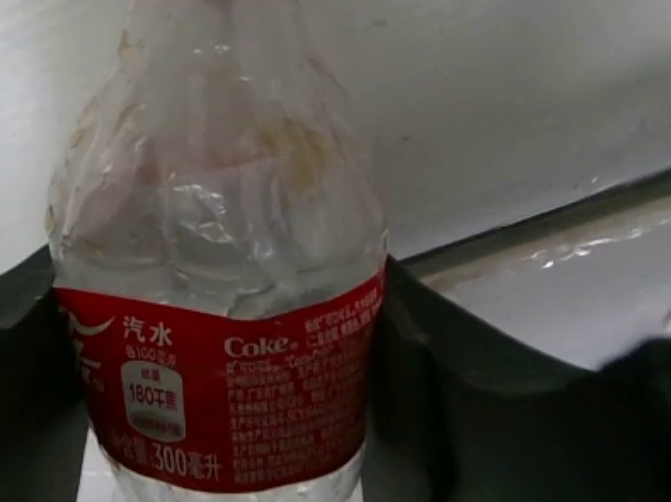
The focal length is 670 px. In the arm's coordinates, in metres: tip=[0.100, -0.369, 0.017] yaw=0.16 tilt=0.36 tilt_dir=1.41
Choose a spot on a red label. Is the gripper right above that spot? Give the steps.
Red label: at (210, 404)
Spot straight below the gripper: (226, 239)
Error right in the picture ≈ -0.006 m
Error up in the picture ≈ 0.011 m, after correcting for the viewing angle (in raw pixels, the point is below the landing spot)
Picture right, in the arm's axes = (cos(yaw), sin(yaw)) = (cos(0.16), sin(0.16)) = (0.987, 0.159)
Picture up, in the arm's axes = (-sin(yaw), cos(yaw)) = (-0.159, 0.987)
Move = error right × picture right + error up × picture up = -0.006 × (0.987, 0.159) + 0.011 × (-0.159, 0.987) = (-0.008, 0.010) m
New position = tip + move = (0.100, -0.369) + (-0.008, 0.010) = (0.092, -0.359) m
Distance to move = √((-0.008)² + 0.010²) = 0.013 m
Lined up (within 0.02 m)? 0.013 < 0.02, so yes
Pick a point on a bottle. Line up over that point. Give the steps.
Bottle: at (213, 218)
Spot straight below the gripper: (226, 239)
Error right in the picture ≈ -0.004 m
Error up in the picture ≈ 0.038 m
Picture right, in the arm's axes = (cos(yaw), sin(yaw)) = (cos(0.16), sin(0.16)) = (0.987, 0.159)
Picture up, in the arm's axes = (-sin(yaw), cos(yaw)) = (-0.159, 0.987)
Move = error right × picture right + error up × picture up = -0.004 × (0.987, 0.159) + 0.038 × (-0.159, 0.987) = (-0.010, 0.037) m
New position = tip + move = (0.100, -0.369) + (-0.010, 0.037) = (0.090, -0.332) m
Distance to move = √((-0.010)² + 0.037²) = 0.038 m
Lined up before the move (within 0.02 m)? 0.038 ≥ 0.02, so no
